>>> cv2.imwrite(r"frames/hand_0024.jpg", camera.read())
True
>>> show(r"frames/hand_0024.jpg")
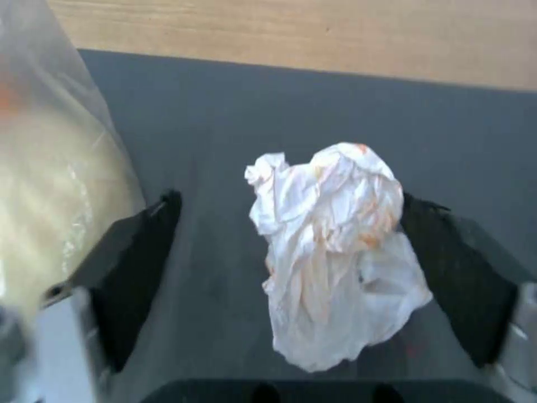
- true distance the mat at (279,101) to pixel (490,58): 194 mm.
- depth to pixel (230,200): 139 mm.
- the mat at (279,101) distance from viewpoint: 174 mm.
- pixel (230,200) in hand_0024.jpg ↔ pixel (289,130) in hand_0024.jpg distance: 52 mm.
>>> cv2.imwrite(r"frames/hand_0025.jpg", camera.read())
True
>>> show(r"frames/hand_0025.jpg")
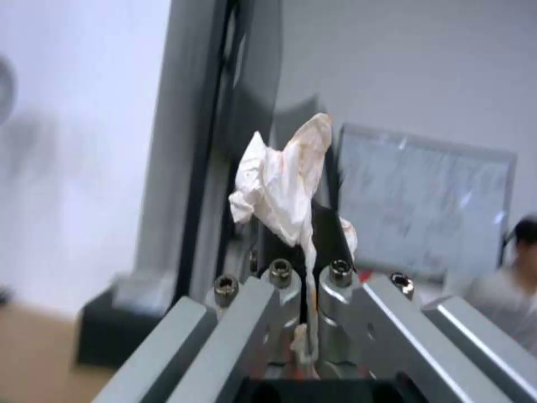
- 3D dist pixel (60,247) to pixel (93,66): 375 mm.
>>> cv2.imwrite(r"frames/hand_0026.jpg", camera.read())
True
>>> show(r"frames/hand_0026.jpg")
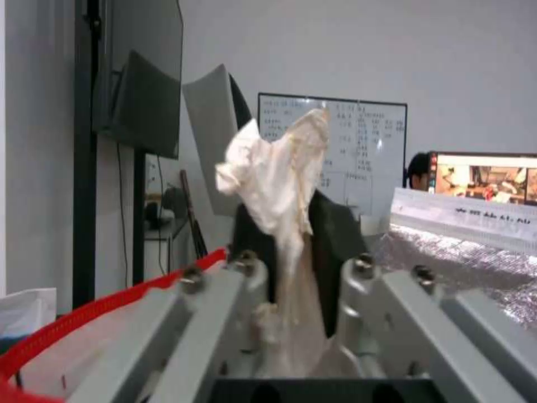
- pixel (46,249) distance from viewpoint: 694 mm.
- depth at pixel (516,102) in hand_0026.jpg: 2944 mm.
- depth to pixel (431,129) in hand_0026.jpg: 2922 mm.
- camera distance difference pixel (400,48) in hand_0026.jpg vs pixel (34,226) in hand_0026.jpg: 2169 mm.
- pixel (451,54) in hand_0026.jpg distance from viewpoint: 2859 mm.
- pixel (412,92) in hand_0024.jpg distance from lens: 193 mm.
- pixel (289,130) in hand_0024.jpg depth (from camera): 164 mm.
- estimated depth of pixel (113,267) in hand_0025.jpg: 714 mm.
